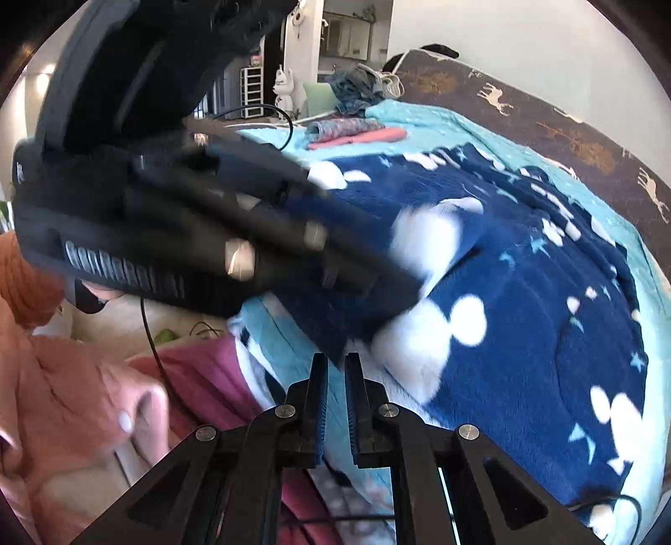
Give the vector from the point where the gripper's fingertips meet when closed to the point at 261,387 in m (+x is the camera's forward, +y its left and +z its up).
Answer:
(0.101, 0.072, -0.053)

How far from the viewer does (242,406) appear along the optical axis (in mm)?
221

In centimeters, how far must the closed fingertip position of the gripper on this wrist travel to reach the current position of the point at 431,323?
5.3

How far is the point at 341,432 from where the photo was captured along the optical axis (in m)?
0.123

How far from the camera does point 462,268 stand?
154mm

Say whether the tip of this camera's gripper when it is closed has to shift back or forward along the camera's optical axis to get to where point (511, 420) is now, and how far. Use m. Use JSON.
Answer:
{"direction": "back", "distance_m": 0.028}

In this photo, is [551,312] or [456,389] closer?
[456,389]

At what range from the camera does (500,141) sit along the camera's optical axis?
0.749 m

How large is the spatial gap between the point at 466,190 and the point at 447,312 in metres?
0.201

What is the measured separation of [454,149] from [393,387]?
1.352ft

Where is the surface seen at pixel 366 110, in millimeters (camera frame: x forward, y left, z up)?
(1013, -144, 878)

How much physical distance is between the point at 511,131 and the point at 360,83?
0.780m

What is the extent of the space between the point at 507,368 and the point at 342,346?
96 millimetres

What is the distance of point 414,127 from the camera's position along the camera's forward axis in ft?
2.917

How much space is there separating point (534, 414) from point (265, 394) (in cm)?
21.8

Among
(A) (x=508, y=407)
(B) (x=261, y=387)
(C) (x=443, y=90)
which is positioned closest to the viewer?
(A) (x=508, y=407)

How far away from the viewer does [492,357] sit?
0.407 feet

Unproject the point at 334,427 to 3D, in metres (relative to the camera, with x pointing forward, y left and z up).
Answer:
(0.124, 0.001, -0.070)

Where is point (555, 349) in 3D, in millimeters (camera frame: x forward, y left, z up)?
(124, -145, -37)

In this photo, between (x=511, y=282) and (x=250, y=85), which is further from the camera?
(x=250, y=85)

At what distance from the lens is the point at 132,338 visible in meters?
0.928

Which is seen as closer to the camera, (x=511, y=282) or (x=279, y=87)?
(x=511, y=282)

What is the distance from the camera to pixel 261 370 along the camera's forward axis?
0.773 feet

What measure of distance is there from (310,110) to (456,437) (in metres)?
1.514

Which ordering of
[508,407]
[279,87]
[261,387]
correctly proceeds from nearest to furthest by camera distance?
[508,407] < [261,387] < [279,87]

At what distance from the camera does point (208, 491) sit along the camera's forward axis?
45 mm

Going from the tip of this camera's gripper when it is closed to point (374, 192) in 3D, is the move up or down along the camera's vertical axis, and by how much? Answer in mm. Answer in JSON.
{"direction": "up", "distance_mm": 125}
